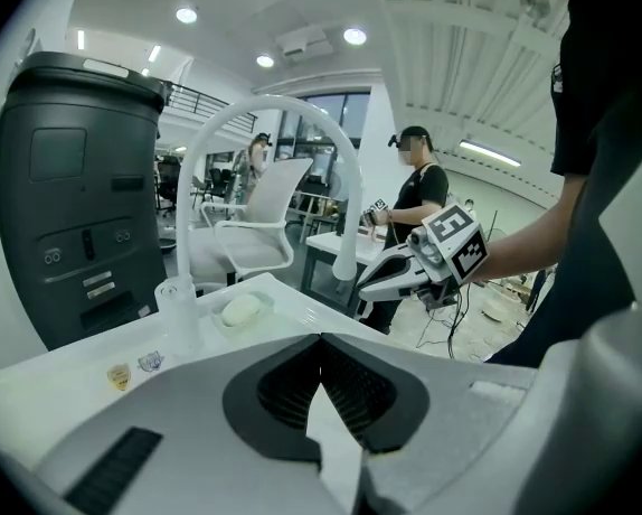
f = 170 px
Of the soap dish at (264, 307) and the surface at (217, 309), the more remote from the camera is the soap dish at (264, 307).
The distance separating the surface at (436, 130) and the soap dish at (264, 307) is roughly 162.6 inches.
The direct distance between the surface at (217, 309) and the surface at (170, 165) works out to 170.5 inches.
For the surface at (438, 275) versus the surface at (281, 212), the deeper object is the surface at (281, 212).
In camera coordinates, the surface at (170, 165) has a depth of 102.3 inches.
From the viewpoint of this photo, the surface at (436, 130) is 95.9 inches away.
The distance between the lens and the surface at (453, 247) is 6.8 inches.
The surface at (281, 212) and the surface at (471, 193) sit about 199.4 inches from each other.
